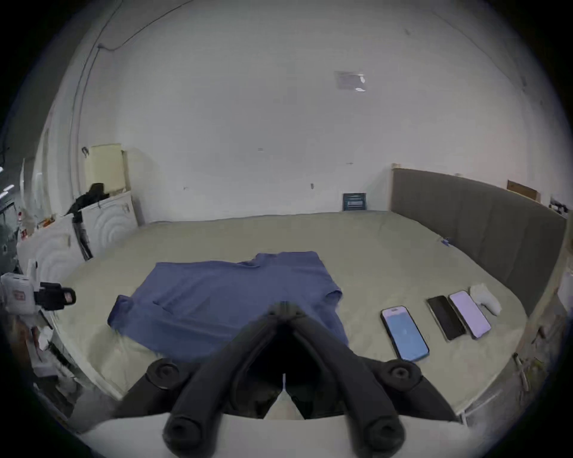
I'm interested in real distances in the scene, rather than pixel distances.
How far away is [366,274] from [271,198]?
869 millimetres

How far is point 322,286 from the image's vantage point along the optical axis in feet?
1.42

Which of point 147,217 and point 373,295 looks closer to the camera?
point 373,295

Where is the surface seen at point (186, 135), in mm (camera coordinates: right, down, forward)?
(-768, -720, 1018)

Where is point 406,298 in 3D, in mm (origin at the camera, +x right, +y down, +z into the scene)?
(313, 179, 347)

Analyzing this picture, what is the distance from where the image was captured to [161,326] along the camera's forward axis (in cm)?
29.5

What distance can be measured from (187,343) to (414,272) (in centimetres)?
64.0

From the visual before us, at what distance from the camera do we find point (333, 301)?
0.38 metres

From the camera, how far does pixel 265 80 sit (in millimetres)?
870

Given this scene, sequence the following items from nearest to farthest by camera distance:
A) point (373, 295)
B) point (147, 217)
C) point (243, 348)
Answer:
point (243, 348) → point (373, 295) → point (147, 217)

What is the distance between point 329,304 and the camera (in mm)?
375

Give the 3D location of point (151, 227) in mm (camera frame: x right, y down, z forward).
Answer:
(-1065, -11, 1065)

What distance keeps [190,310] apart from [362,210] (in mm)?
1123

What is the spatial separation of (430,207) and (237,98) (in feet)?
4.43

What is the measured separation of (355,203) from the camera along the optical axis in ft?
3.81

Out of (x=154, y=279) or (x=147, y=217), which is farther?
(x=147, y=217)

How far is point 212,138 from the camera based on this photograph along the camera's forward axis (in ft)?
3.39

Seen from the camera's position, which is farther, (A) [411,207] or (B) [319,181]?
(B) [319,181]

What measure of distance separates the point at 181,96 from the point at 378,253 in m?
1.66

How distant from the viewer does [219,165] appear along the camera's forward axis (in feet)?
3.62

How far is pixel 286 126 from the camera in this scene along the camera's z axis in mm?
1000

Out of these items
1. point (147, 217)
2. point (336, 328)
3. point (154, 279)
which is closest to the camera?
point (336, 328)

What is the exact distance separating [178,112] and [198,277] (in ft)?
4.26
